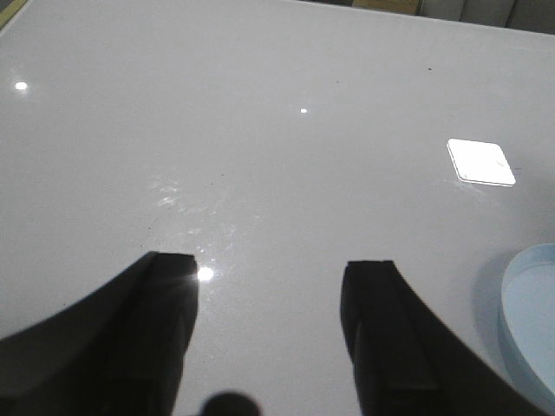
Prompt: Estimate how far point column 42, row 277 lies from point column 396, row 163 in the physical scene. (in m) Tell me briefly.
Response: Just about 0.383 metres.

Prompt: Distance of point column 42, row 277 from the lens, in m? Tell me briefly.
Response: 0.355 metres from the camera.

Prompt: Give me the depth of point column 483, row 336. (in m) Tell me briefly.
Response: About 0.369 metres from the camera.

